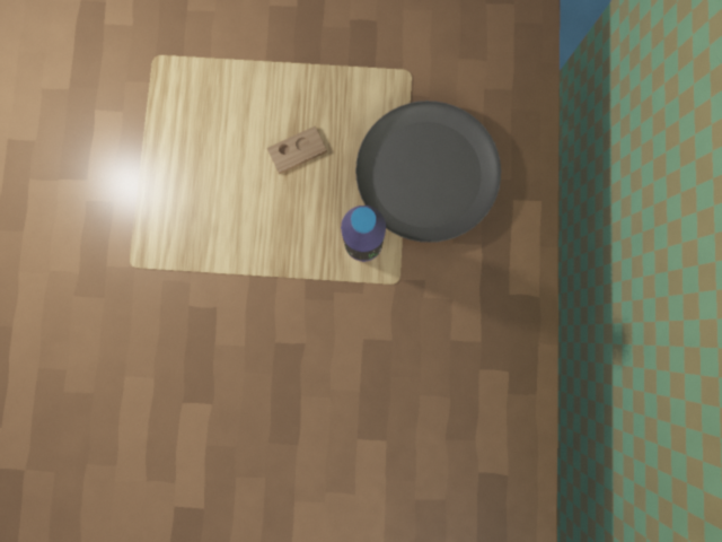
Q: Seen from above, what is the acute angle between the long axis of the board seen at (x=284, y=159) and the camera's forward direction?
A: 68 deg
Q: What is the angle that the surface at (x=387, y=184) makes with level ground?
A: 0 deg
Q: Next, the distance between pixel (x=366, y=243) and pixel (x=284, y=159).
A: 9 inches
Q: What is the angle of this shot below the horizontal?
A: 83 deg
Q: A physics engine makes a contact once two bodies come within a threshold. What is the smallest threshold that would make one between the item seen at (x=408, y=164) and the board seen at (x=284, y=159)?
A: 2 inches
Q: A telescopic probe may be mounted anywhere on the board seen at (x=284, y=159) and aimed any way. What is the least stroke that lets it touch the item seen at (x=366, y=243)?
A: 5 inches
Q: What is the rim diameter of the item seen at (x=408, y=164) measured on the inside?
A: 9 inches
